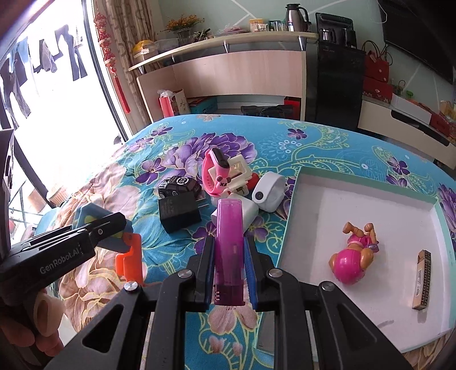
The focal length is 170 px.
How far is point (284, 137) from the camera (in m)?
0.336
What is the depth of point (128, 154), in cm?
38.9
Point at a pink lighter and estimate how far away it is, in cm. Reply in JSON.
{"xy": [230, 238], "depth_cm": 12.1}
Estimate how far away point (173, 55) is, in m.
1.269
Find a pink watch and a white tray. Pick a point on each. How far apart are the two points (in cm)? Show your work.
Pink watch: at (214, 158), depth ≈ 21.6 cm
White tray: at (317, 229), depth ≈ 19.2 cm
Difference across the image ≈ 15.4 cm
Depth difference = 21.6 - 19.2 = 2.4 cm
Straight-line distance = sqrt(difference across the image^2 + depth difference^2) = sqrt(15.4^2 + 2.4^2) = 15.6 cm
